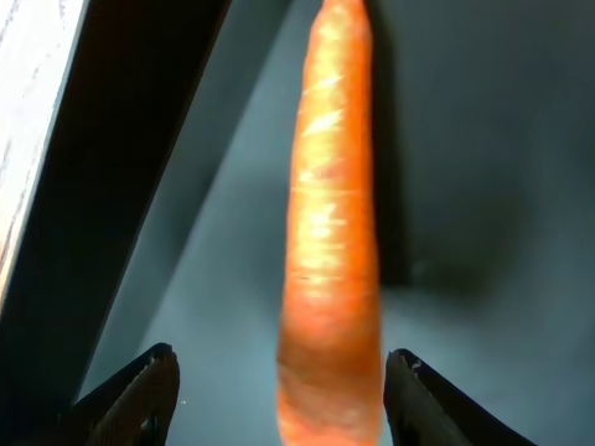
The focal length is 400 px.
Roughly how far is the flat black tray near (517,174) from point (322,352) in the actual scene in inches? 2.7 in.
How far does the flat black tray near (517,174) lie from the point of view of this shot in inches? 4.2 in.
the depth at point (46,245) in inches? 4.0 in.
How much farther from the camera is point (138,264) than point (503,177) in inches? 0.9 in.
